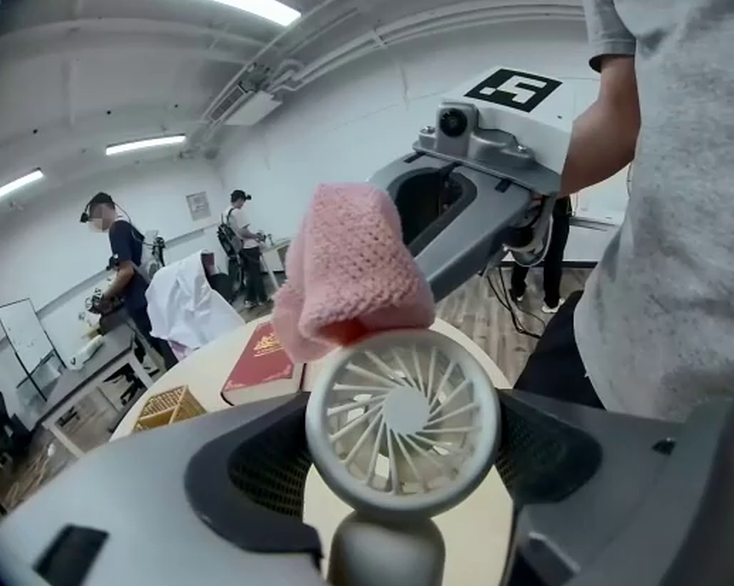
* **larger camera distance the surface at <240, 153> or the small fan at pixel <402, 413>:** surface at <240, 153>
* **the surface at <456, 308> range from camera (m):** 1.8
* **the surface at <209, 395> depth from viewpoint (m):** 0.5
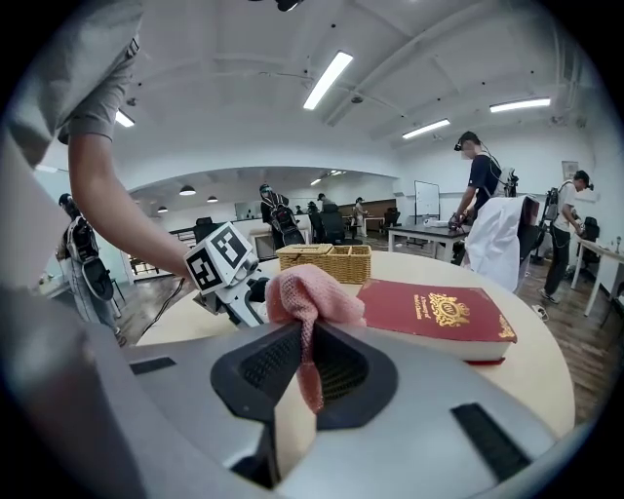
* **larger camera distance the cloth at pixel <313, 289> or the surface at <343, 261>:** surface at <343, 261>
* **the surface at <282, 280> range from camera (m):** 0.1
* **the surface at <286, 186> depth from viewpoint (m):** 4.9
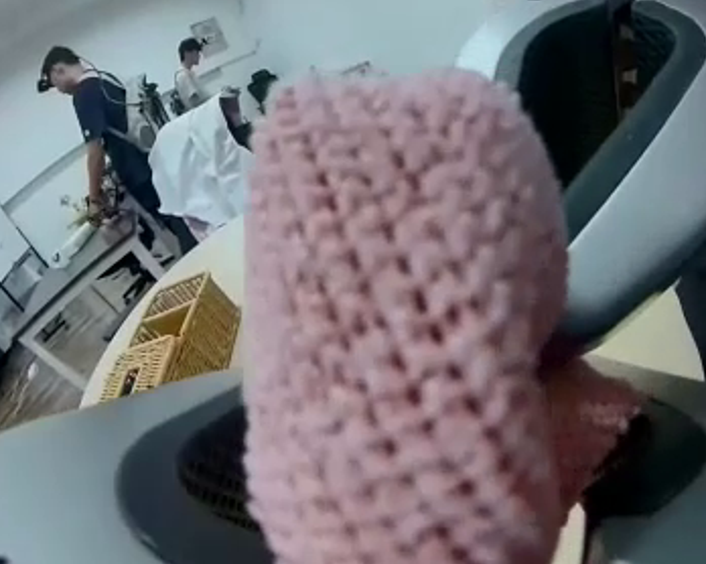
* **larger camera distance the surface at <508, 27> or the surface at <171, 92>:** surface at <171, 92>
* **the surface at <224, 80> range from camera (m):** 3.9
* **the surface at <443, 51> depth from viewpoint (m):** 2.2
